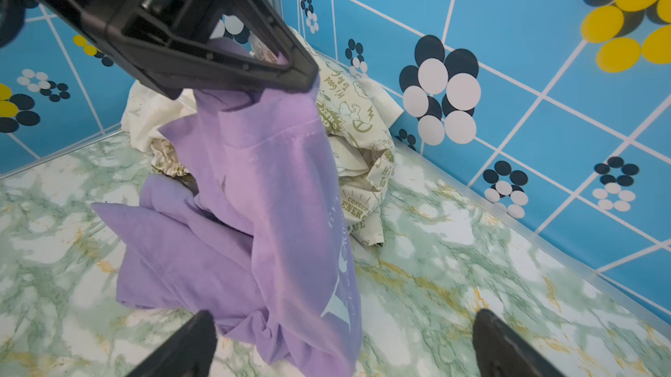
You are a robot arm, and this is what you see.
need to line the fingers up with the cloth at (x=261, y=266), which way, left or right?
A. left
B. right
A.
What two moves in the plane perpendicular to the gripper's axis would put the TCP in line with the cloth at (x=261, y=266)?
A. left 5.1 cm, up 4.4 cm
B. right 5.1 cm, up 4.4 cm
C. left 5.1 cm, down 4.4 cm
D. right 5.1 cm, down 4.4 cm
C.
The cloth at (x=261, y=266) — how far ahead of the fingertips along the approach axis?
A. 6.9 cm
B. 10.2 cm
A.
